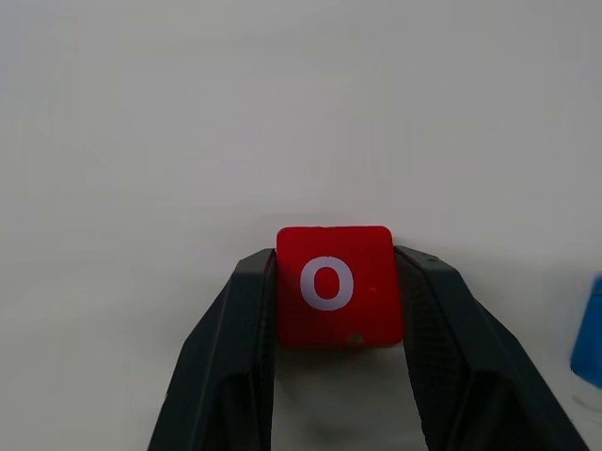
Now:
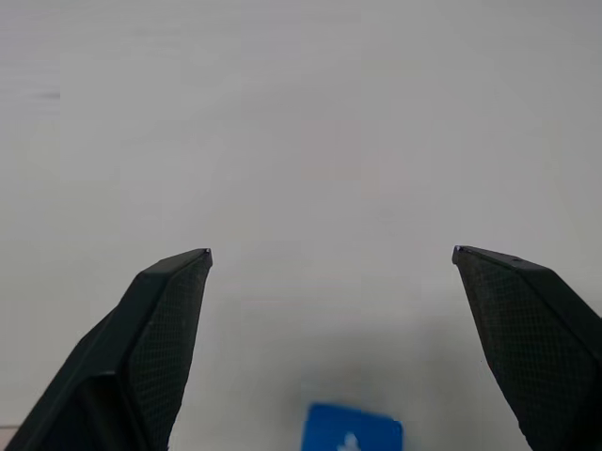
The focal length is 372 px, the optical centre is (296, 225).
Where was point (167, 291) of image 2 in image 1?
on the gripper
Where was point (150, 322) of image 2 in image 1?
on the gripper
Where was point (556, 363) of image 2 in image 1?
on the gripper
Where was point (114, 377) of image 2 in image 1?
on the gripper
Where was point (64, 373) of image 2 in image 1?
on the gripper
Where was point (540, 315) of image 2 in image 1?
on the gripper
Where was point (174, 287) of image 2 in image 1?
on the gripper
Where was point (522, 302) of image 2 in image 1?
on the gripper
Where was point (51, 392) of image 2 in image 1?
on the gripper
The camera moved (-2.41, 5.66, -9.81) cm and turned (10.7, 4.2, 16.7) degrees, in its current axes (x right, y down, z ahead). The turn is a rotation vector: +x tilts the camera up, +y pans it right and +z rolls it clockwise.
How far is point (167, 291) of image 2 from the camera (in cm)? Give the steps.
Same point in image 1: it moves with the camera, so can't triangulate
Estimated depth ≈ 7.1 cm
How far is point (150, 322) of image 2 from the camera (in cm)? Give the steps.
Same point in image 1: it moves with the camera, so can't triangulate
Estimated depth ≈ 6.4 cm
